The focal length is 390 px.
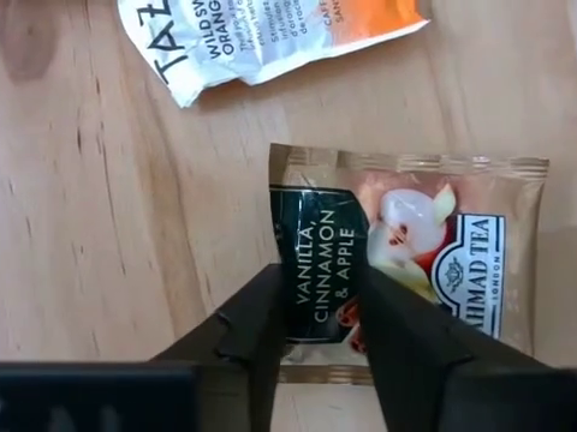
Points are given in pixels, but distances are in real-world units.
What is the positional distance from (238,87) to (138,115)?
0.064ft

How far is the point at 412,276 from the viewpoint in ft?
0.26

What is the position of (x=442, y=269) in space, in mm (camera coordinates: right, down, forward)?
(32, 11, 80)

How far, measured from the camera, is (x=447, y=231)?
0.08 m

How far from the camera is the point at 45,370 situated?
3.3cm

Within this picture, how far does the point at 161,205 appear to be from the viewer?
2.86 inches

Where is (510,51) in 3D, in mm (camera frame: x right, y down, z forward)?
(44, -32, 76)

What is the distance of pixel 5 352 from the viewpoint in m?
0.08

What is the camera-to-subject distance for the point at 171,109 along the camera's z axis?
0.07 meters

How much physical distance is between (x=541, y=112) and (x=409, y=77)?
0.03 m

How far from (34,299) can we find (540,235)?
0.10 m

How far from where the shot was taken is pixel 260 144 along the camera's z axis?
0.07 metres

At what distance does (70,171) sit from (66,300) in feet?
0.08

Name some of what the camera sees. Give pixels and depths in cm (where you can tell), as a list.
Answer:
- orange-and-white sachet [267, 37]
- beige vanilla-cinnamon-apple sachet [410, 270]: 8.0 cm

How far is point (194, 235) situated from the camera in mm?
73
